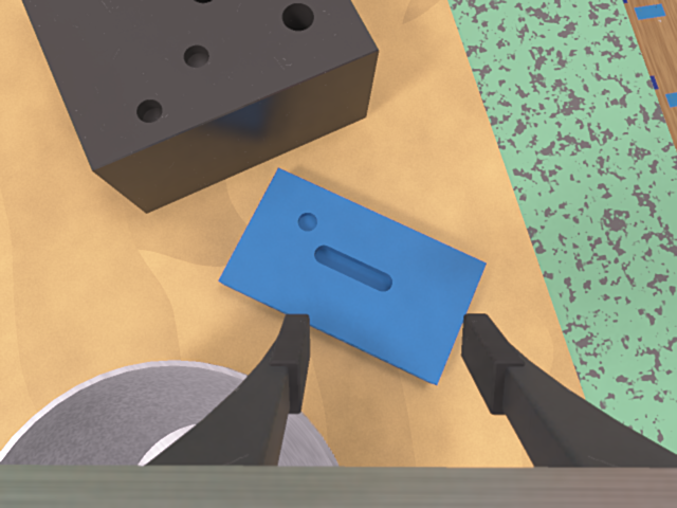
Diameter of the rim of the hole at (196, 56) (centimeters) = 1.0
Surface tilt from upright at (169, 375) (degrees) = 17
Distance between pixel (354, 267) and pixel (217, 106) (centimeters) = 9.2
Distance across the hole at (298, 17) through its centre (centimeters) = 1.3
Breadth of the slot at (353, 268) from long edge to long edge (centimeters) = 0.9
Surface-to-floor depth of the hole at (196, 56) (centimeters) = 0.5
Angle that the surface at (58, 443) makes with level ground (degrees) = 71
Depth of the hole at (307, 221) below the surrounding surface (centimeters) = 0.5
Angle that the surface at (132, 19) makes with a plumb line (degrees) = 90
